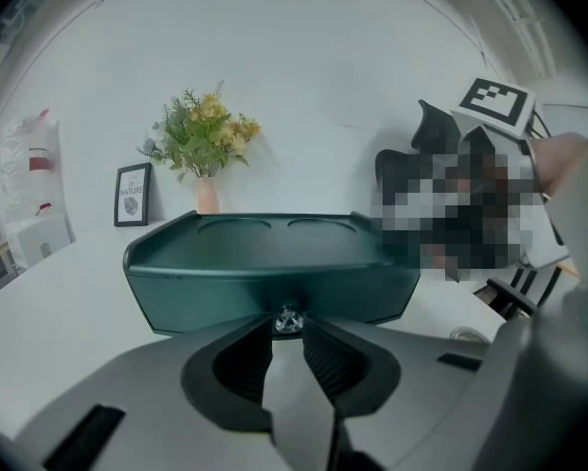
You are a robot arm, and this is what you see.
Prompt: How far is point <265, 243> away from the glassy knob located at <287, 319>, in cm?
Response: 6.7 cm

Prompt: Which one is closer to the lens, point <314, 180> or point <265, 243>, in this image?
Response: point <265, 243>

Prompt: When you look at this photo, can you tell me which of the two, the glassy knob located at <287, 319> or point <206, 242>, is positioned farther away from the camera that took it?
Response: point <206, 242>

